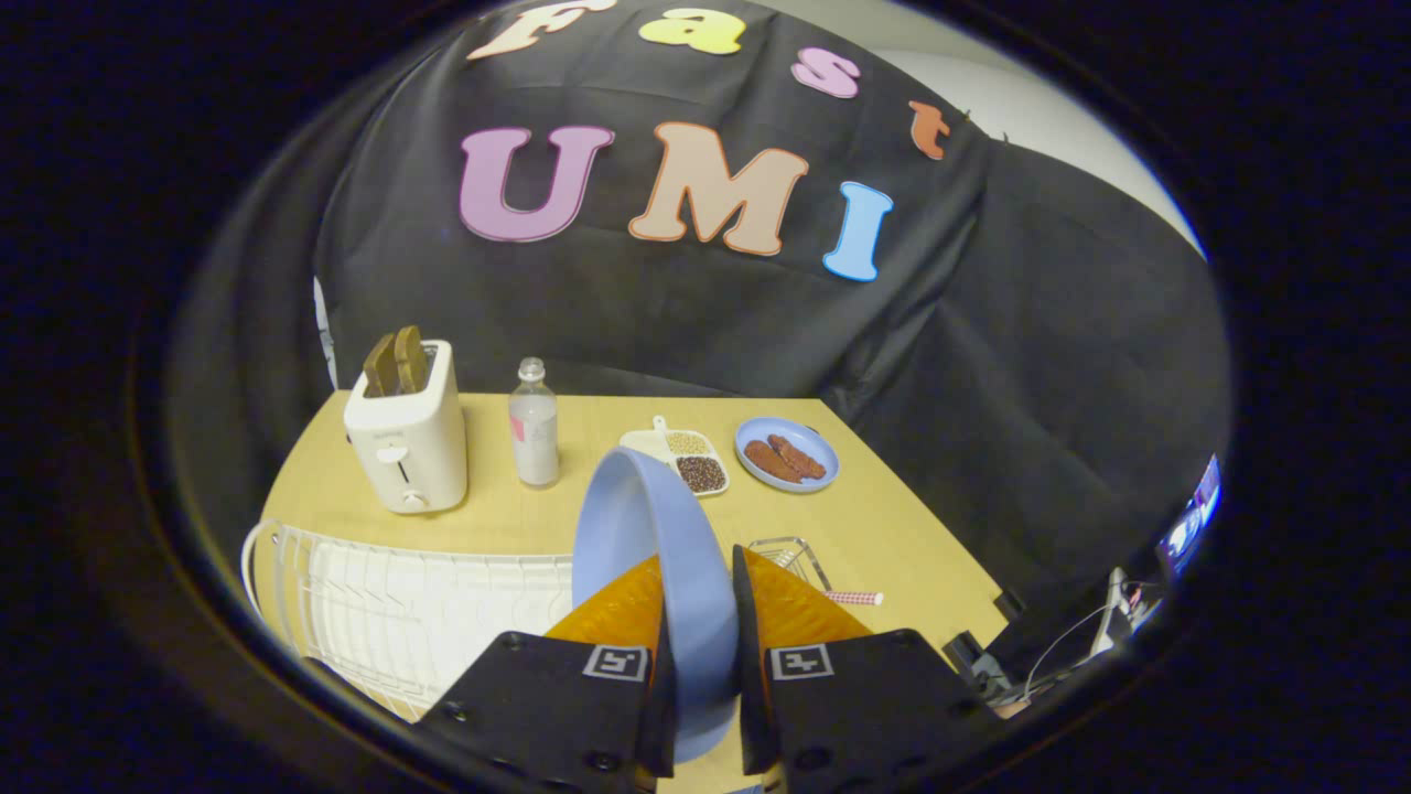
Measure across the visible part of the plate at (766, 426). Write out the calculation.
Physical size ≈ 20.1 cm
Edge pixels: (735, 438), (838, 473)
Size in pixels = sqrt((838 - 735)^2 + (473 - 438)^2) = 109 px
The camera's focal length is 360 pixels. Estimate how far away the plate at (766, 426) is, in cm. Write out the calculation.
Distance from the camera = focal length * physical size / size in pixels = 360 * 20.1 / 109 = 66.4 cm
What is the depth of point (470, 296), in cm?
61.3
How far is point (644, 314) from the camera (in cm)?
77.2
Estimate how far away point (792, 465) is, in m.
0.605
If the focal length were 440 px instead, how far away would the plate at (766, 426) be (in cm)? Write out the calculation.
Distance from the camera = focal length * physical size / size in pixels = 440 * 20.1 / 109 = 81.1 cm
